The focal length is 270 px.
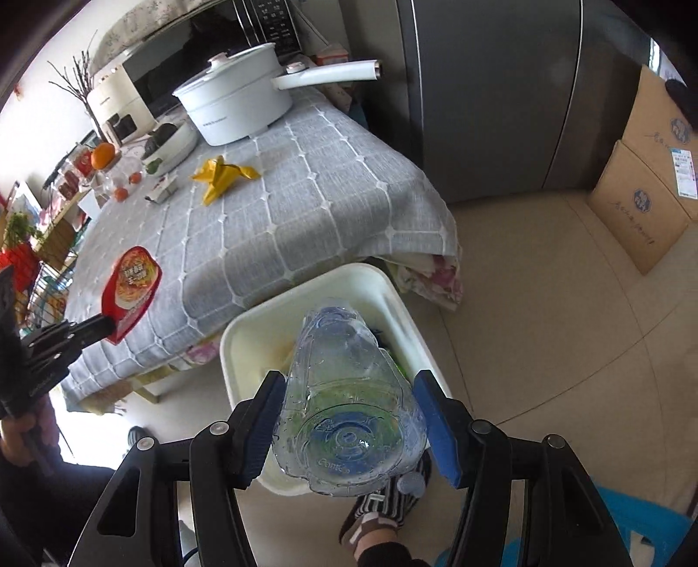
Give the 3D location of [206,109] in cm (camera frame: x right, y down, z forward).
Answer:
(-27.6, -37.7, 35.2)

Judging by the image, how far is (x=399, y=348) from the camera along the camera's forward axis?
35.9 centimetres

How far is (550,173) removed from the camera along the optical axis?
0.539 m

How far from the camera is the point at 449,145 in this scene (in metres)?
0.454

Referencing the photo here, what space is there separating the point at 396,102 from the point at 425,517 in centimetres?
87.5

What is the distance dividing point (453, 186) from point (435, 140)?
5.72 inches

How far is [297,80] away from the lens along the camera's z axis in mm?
360

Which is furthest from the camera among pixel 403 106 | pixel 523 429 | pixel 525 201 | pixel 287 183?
pixel 525 201

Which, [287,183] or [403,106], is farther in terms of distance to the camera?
[403,106]

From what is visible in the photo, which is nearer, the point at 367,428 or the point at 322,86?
the point at 367,428

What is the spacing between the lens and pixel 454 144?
1.484 feet

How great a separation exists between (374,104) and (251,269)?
678 mm

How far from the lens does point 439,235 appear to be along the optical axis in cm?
31.6

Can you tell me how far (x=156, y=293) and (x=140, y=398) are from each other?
539 millimetres

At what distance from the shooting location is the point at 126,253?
7.84 inches

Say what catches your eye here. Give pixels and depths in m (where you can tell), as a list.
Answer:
- white trash bin [244, 345]: 0.333 m
- clear plastic water bottle [345, 393]

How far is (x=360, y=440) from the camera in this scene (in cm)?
8.7

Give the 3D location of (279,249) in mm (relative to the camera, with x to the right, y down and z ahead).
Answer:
(-80, -64, 290)
